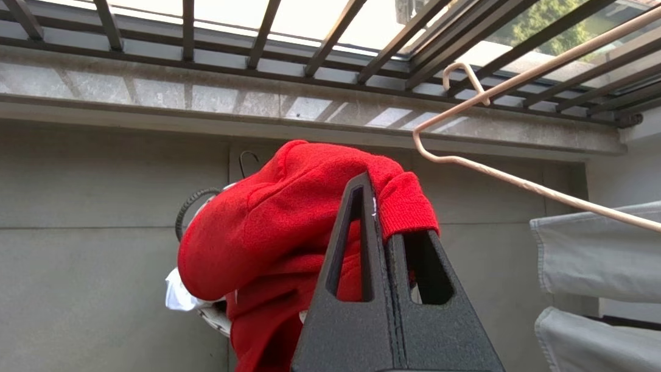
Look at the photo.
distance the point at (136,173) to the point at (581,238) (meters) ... 1.142
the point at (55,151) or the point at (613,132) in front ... point at (55,151)
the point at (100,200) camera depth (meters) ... 1.070
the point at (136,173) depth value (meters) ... 1.109
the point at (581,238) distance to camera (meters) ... 0.865
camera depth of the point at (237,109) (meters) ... 0.951
